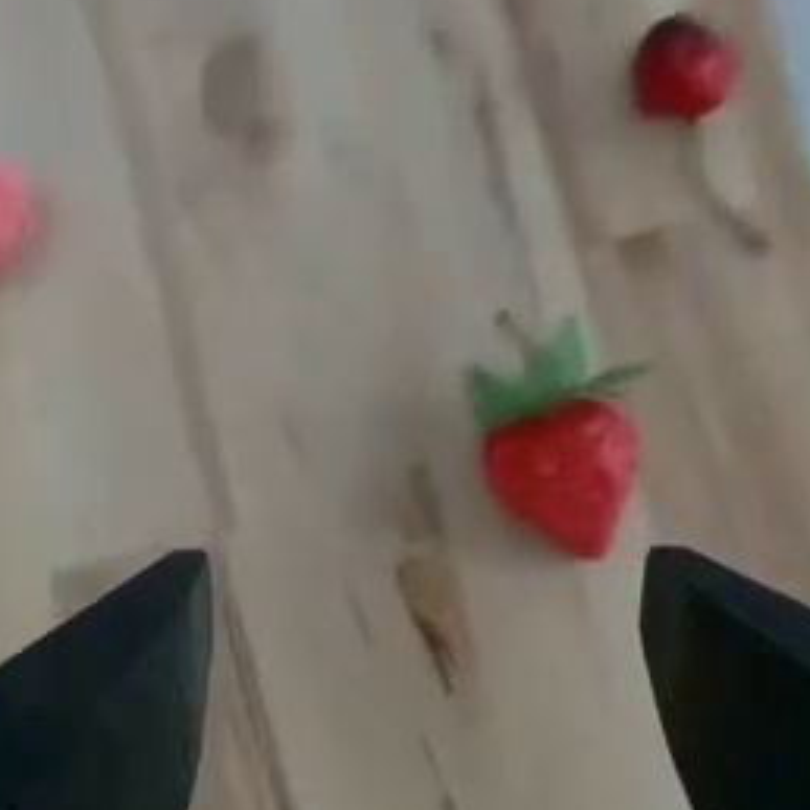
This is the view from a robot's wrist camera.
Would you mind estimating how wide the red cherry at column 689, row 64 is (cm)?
approximately 2.2 centimetres
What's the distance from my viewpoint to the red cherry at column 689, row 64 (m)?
approximately 0.221 metres
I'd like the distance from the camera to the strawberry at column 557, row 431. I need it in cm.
approximately 20.6 centimetres
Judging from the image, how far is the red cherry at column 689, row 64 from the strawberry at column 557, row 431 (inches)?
approximately 3.4 inches
